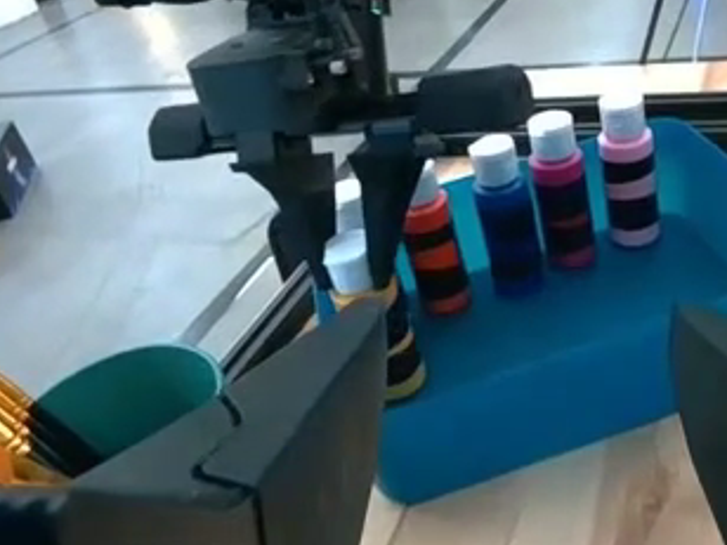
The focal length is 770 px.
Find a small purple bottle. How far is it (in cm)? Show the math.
Pixel: (629, 171)
Edge pixels: (620, 93), (635, 245)
Apparent span = sqrt((635 - 620)^2 + (245 - 93)^2) = 153 px
Real span ≈ 10.0 cm
Depth = focal length * real span / apparent span = 770 * 10.0 / 153 = 50.3 cm
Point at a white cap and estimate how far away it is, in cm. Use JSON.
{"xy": [492, 152], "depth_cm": 44.0}
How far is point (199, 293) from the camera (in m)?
2.125
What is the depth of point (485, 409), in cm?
33.9
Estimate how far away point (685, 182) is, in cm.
50.5
